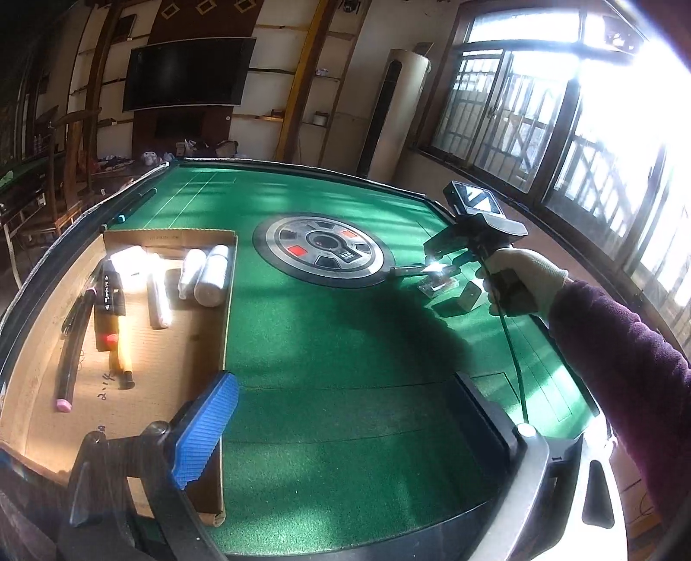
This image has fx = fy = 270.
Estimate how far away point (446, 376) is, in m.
0.265
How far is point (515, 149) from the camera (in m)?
1.194
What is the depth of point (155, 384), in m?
0.167
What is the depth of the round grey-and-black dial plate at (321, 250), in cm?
42.5
